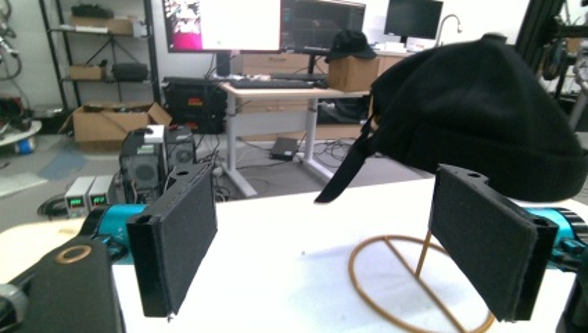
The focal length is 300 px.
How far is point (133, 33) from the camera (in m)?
2.501
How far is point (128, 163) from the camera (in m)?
1.362
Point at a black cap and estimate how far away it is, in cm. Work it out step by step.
Pixel: (350, 42)
Opposite edges: (348, 29), (350, 54)
Size in the image = sqrt((350 - 348)^2 + (54 - 29)^2) = 25 px
Real size ≈ 13.4 cm
Depth = focal length * real size / size in the image = 300 * 13.4 / 25 = 160.8 cm
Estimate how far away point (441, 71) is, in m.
0.242
